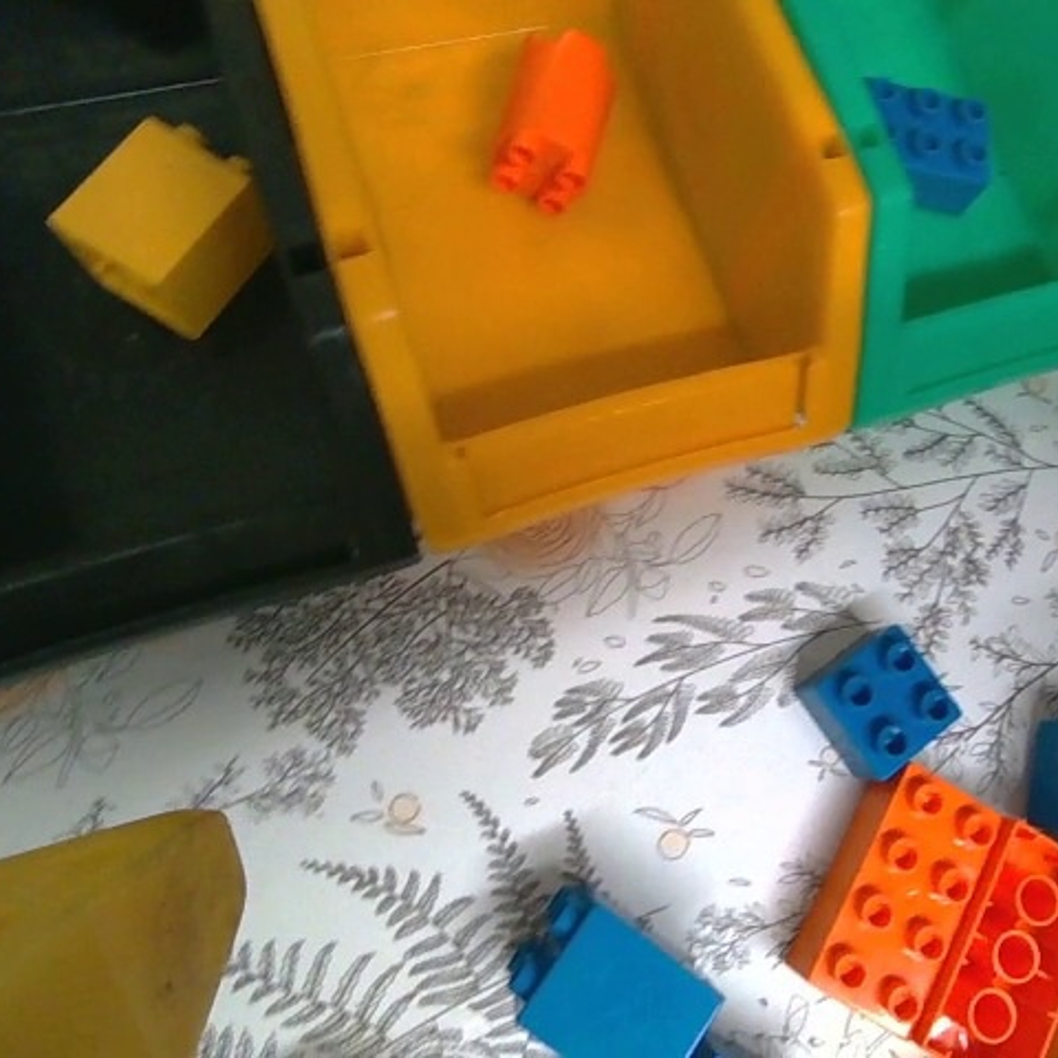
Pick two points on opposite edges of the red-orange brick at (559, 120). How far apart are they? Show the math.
Real span: about 2.8 cm
Edge pixels: (509, 104), (601, 134)
Span in the image = sqrt((601 - 509)^2 + (134 - 104)^2) = 97 px
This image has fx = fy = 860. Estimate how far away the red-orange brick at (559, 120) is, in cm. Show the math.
Depth = focal length * real span / span in the image = 860 * 2.8 / 97 = 24.8 cm
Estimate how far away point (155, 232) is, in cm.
21.6
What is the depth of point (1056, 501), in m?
0.282
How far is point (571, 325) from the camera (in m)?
0.263
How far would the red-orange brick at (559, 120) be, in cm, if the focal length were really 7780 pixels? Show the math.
Depth = focal length * real span / span in the image = 7780 * 2.8 / 97 = 224.6 cm
